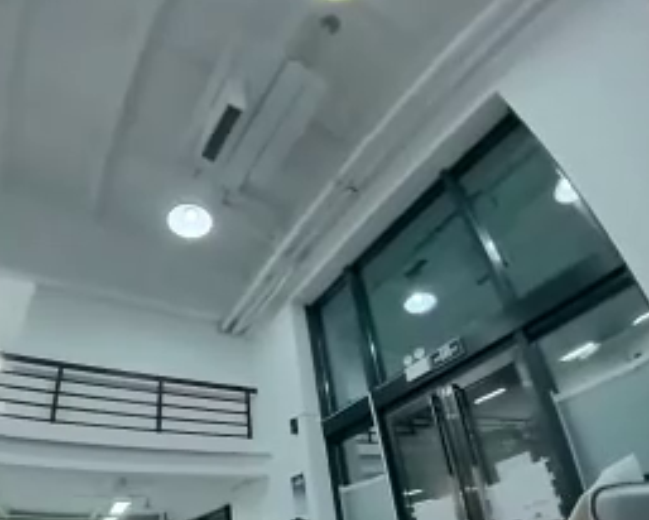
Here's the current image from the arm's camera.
**Question:** Less than 6.8 metres from the camera: is that where the spot at (122, 334) is?
(a) Yes
(b) No
**Answer:** a

**Question:** distance the spot at (36, 74) and the spot at (617, 372)
(a) 6.0 metres
(b) 24.9 metres
(c) 12.2 metres
(d) 50.5 metres
**Answer:** a

**Question:** Compute the norm of the vector from the spot at (122, 334) to the spot at (218, 198).
(a) 2.2 metres
(b) 4.8 metres
**Answer:** a

**Question:** the spot at (218, 198) or the spot at (513, 357) nearer to camera
(a) the spot at (513, 357)
(b) the spot at (218, 198)
**Answer:** a

**Question:** The spot at (36, 74) is how far from the camera?
(a) 3.7 metres
(b) 5.6 metres
**Answer:** a

**Question:** What is the Euclidean distance between the spot at (367, 493) and the spot at (513, 357)?
(a) 3.8 metres
(b) 2.0 metres
**Answer:** b

**Question:** If I'm looking through this camera, how far away is the spot at (367, 493)?
(a) 7.0 metres
(b) 3.3 metres
**Answer:** b

**Question:** Which of these is closer to the viewer: the spot at (617, 372) or the spot at (521, 379)?
(a) the spot at (521, 379)
(b) the spot at (617, 372)
**Answer:** b

